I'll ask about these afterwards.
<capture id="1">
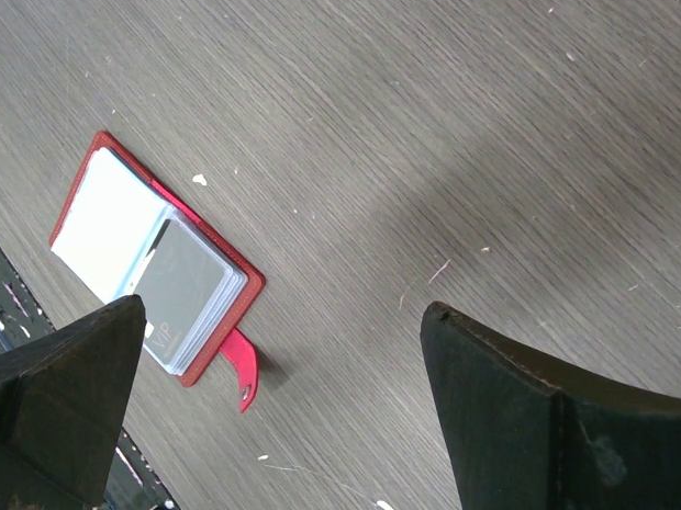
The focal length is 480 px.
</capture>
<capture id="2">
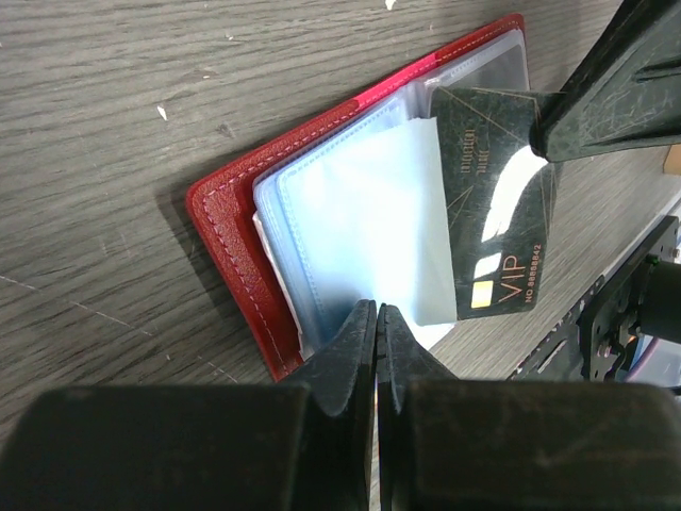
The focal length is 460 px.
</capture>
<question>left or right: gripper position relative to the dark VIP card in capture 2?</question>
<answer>left</answer>
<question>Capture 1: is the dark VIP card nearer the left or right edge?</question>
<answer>left</answer>
